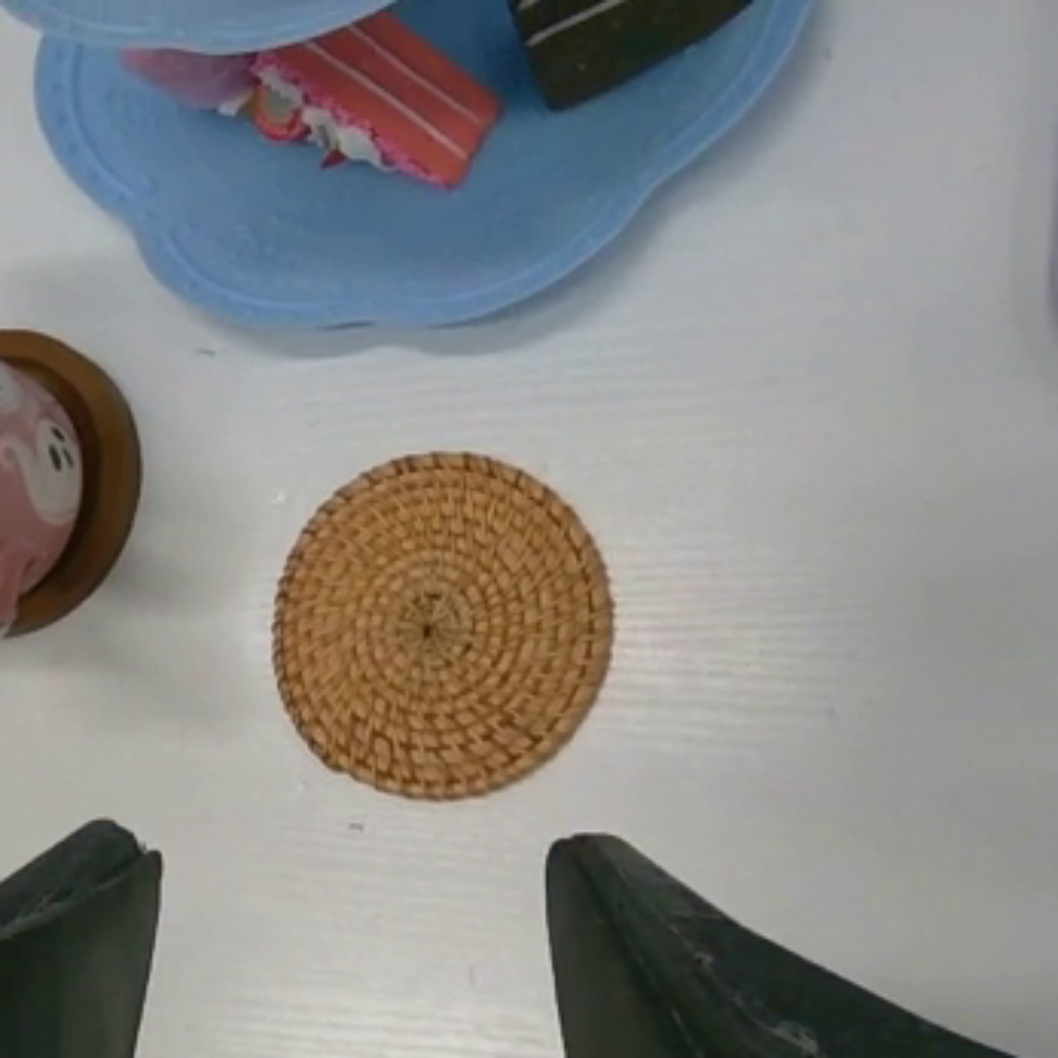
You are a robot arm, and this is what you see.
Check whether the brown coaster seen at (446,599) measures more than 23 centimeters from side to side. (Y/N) N.
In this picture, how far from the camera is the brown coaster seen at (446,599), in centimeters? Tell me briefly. The depth is 36.6 centimeters.
